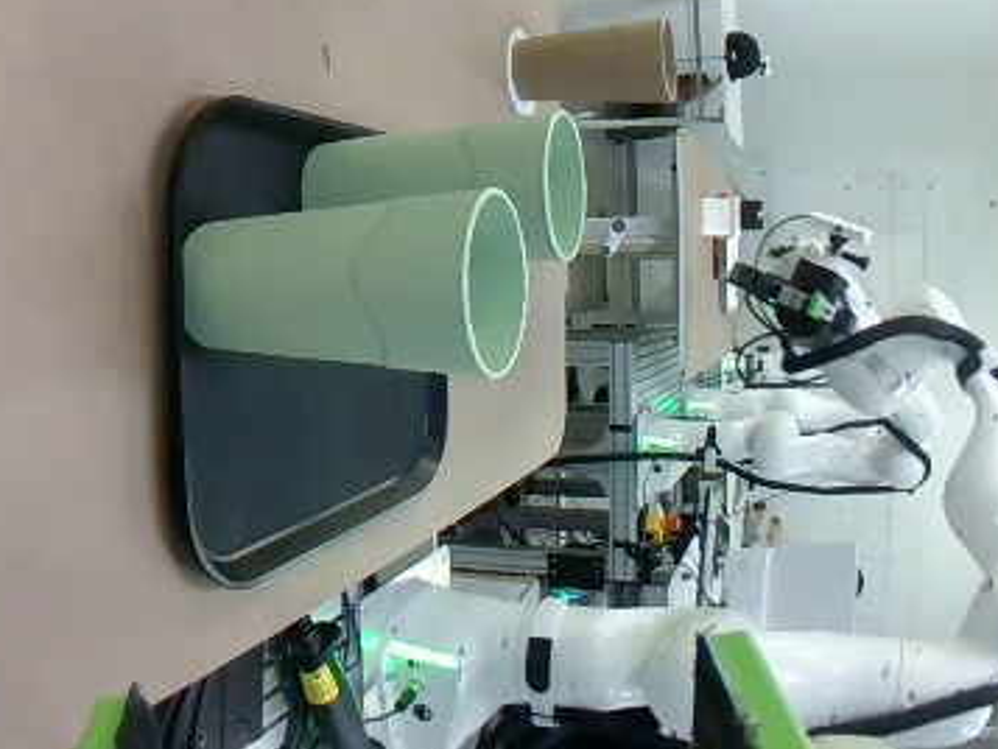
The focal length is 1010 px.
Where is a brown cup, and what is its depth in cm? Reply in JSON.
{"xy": [624, 62], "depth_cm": 95.7}
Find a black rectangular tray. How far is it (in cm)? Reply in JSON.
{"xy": [294, 448], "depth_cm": 61.3}
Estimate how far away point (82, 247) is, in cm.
42.9
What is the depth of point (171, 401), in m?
0.496
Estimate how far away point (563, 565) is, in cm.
231.4
